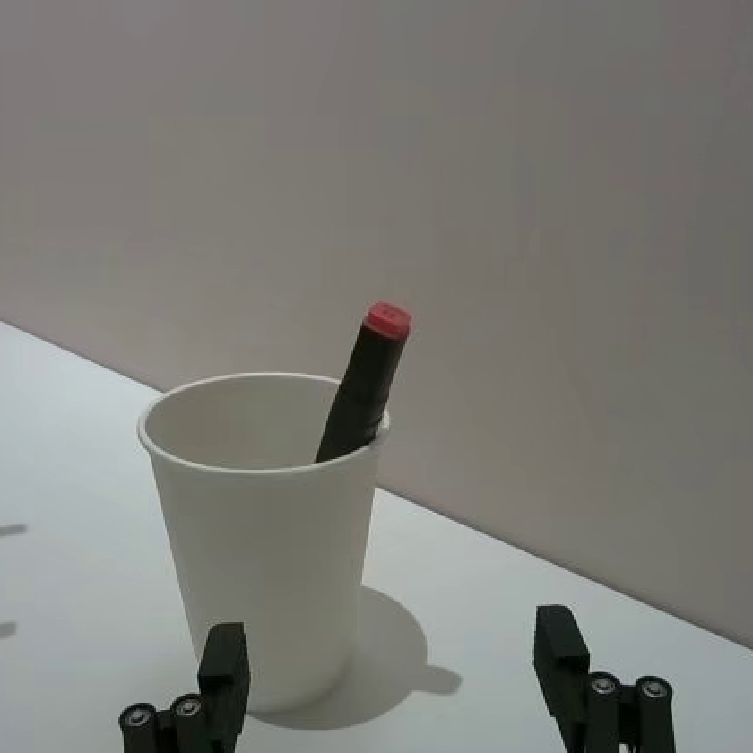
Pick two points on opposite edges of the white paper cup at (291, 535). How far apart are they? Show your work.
Actual span ≈ 12.8 cm
Opposite edges: (249, 373), (331, 689)
Span in pixels = √((331 - 249)² + (689 - 373)²) = 326 px
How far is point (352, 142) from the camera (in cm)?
36.1
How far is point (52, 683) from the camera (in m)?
0.28
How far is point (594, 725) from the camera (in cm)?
13.6
